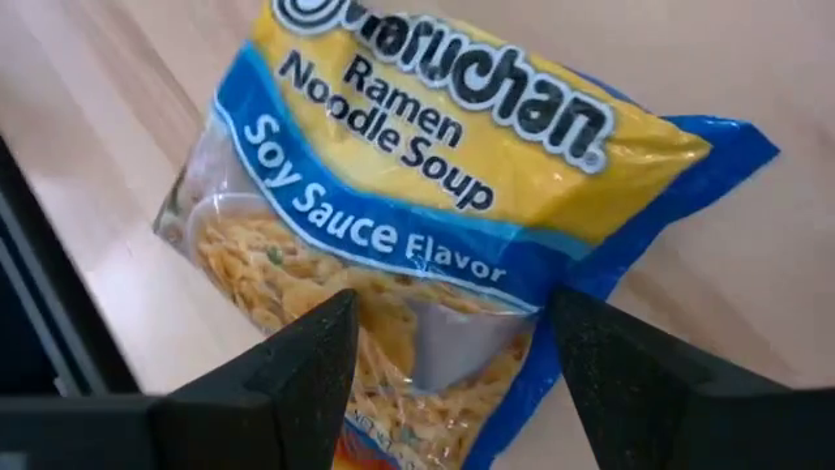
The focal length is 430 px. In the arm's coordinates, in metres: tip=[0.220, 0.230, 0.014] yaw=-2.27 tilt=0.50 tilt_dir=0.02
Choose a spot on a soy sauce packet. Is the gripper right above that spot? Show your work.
Soy sauce packet: pixel (431, 248)
Going straight down, the gripper lands at: (459, 307)
Error right in the image: about -0.003 m
Error up in the image: about 0.014 m
Image right, in the arm's axes = (cos(yaw), sin(yaw)) = (cos(-2.27), sin(-2.27)) = (-0.644, -0.765)
Image up, in the arm's axes = (-sin(yaw), cos(yaw)) = (0.765, -0.644)
Move = error right * image right + error up * image up = -0.003 * (-0.644, -0.765) + 0.014 * (0.765, -0.644) = (0.013, -0.007) m
Goal = tip + move = (0.220, 0.230) + (0.013, -0.007) = (0.233, 0.223) m
Length of the move = sqrt(0.013^2 + (-0.007)^2) = 0.015 m
Lined up (within 0.02 m)? 0.015 < 0.02, so yes
